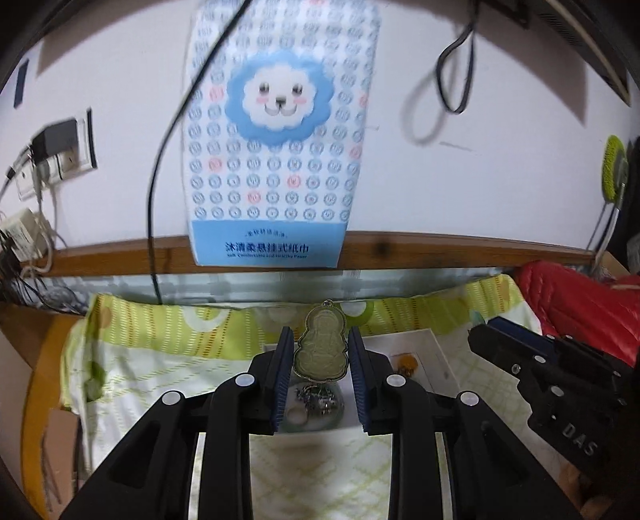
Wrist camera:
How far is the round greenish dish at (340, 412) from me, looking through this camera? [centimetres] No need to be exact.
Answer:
Roughly 21 centimetres.
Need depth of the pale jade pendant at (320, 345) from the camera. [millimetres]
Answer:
Roughly 126 millimetres.
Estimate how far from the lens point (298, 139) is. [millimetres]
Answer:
Roughly 167 millimetres.
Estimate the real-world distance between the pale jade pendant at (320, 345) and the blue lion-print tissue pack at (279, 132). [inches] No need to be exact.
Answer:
Roughly 6 inches.
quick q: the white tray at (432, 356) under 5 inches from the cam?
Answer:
No.
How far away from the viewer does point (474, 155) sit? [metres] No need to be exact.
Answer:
Roughly 0.26 metres.
